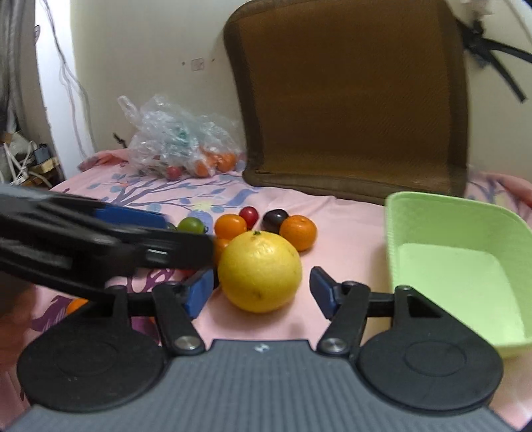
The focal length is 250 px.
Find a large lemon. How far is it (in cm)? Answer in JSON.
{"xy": [259, 267], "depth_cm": 15.9}
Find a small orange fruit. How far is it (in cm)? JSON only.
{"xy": [298, 228], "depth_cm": 22.6}
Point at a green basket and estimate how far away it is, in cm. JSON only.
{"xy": [464, 252], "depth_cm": 19.2}
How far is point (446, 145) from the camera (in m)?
0.277
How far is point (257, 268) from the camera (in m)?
0.159
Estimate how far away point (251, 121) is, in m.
0.420
